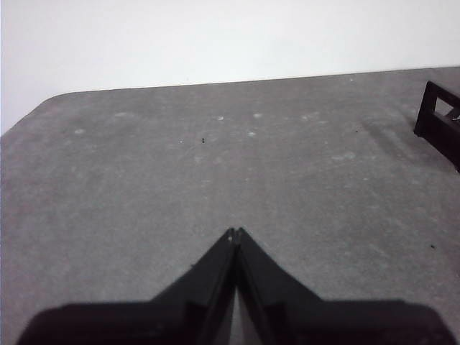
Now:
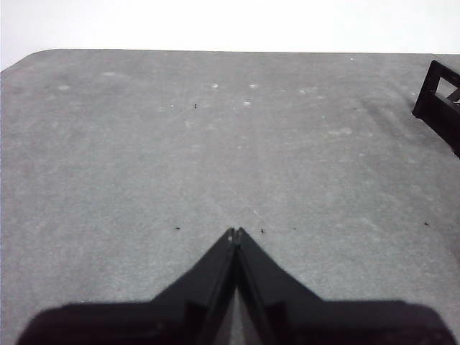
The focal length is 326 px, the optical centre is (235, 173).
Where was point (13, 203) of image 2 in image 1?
[39, 250]
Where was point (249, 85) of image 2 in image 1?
[253, 115]
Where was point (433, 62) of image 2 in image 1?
[429, 83]
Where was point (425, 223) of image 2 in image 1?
[432, 246]
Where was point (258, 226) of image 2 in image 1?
hidden
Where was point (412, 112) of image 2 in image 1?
[414, 131]
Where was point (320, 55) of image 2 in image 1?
[320, 79]
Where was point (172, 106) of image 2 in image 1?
[181, 141]
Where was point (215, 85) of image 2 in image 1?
[221, 118]
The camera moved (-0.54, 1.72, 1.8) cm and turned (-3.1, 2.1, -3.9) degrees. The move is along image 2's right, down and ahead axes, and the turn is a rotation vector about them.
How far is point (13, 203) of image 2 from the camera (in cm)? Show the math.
Same point in image 1: (39, 250)
Lens distortion: small
Corrected for the turn = (39, 250) rotated by (3.1, -2.1, 3.9) degrees = (20, 219)
Disparity in y = 219 - 203 = 16 px
Pixels from centre = 219 - 173 = 46 px
Depth = (focal length × move down - pixels from centre × move ahead) / disparity = (326 × 1.72 - 46 × 1.8) / 16 = (560.72 - 82.8) / 16 = 477.92 / 16 = 29.9 cm
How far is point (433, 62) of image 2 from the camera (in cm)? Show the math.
Same point in image 1: (429, 83)
Lens distortion: small
Corrected for the turn = (429, 83) rotated by (3.1, -2.1, 3.9) degrees = (422, 79)
Disparity in y = 79 - 62 = 17 px
Pixels from centre = 79 - 173 = -94 px
Depth = (focal length × move down - pixels from centre × move ahead) / disparity = (326 × 1.72 - (-94) × 1.8) / 17 = (560.72 - (-169.2)) / 17 = 729.92 / 17 = 42.9 cm
